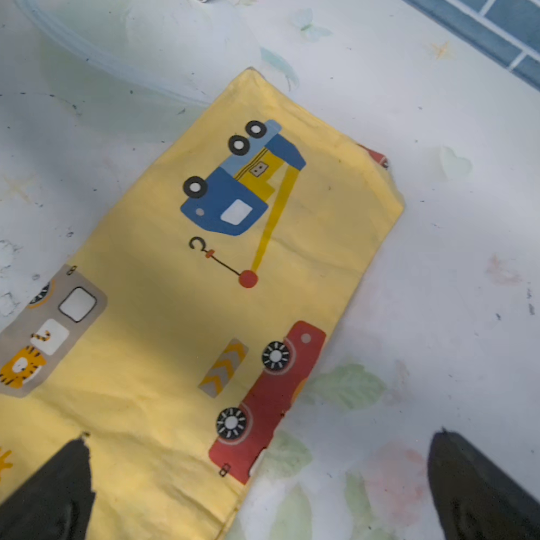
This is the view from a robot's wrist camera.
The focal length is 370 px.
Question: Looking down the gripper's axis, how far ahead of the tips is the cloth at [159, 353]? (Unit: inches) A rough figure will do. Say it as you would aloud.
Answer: Five inches.

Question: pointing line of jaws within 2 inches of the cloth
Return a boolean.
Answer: False

